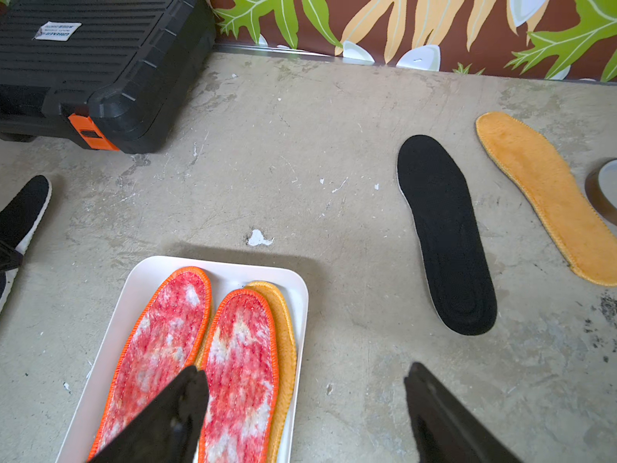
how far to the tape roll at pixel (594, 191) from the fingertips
40.9 centimeters.
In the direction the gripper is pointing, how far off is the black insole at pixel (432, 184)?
25.2 centimeters.
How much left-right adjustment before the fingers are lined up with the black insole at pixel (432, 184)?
16.1 centimeters right.
